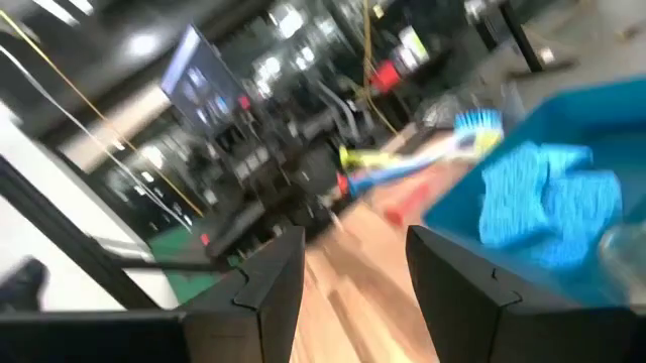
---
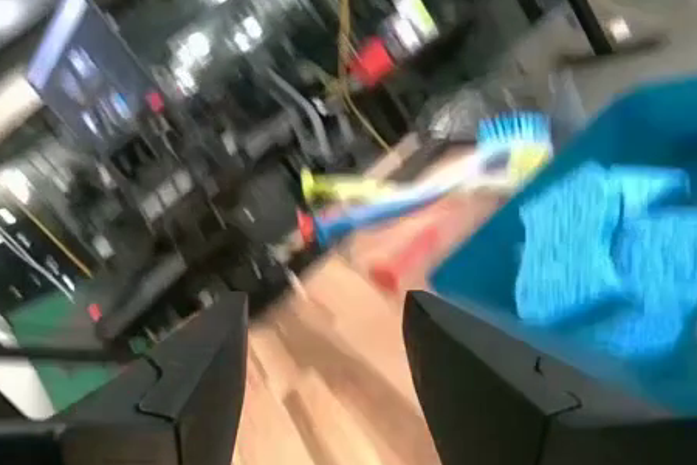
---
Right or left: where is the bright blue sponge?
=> Right
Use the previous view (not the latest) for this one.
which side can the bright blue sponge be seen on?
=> Right
